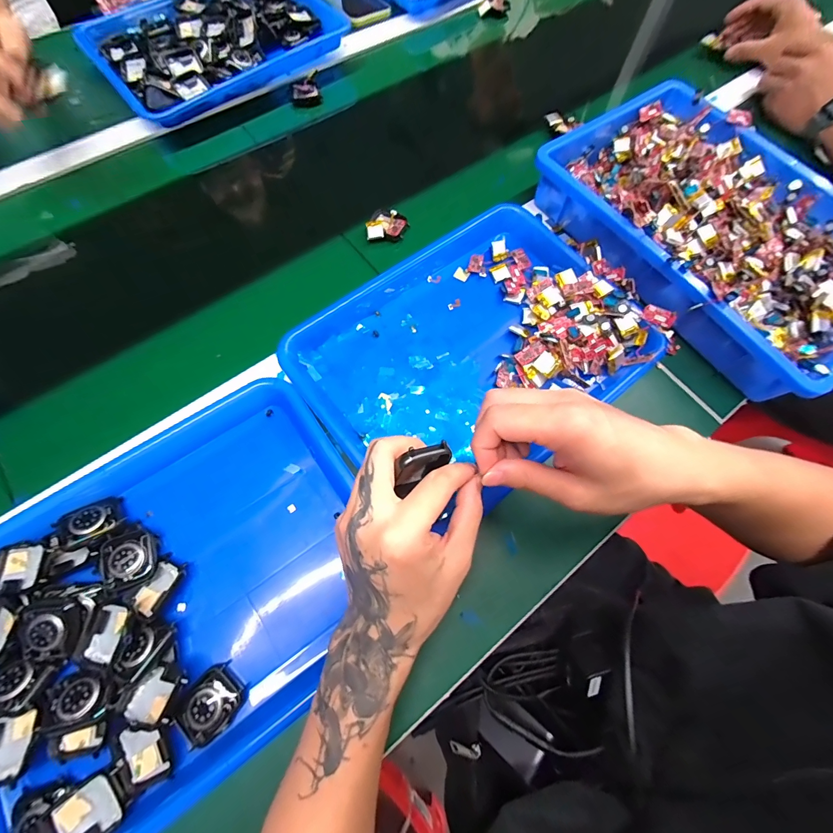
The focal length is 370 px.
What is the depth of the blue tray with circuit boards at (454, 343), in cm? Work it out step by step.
Opposite edges: (324, 427), (587, 267)
True size ≈ 31.2 cm
Apparent size = √((587 − 324)² + (427 − 267)²) = 308 px
Distance = focal length × true size ÷ apparent size = 370 × 31.2 ÷ 308 = 37.5 cm
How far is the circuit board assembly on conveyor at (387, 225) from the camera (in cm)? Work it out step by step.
Opposite edges: (365, 225), (408, 225)
True size ≈ 5.3 cm
Apparent size = 408 − 365 = 43 px
Distance = focal length × true size ÷ apparent size = 370 × 5.3 ÷ 43 = 45.6 cm
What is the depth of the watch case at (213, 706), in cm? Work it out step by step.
Opposite edges: (182, 731), (238, 679)
True size ≈ 5.6 cm
Apparent size = √((238 − 182)² + (731 − 679)²) = 76 px
Distance = focal length × true size ÷ apparent size = 370 × 5.6 ÷ 76 = 27.3 cm
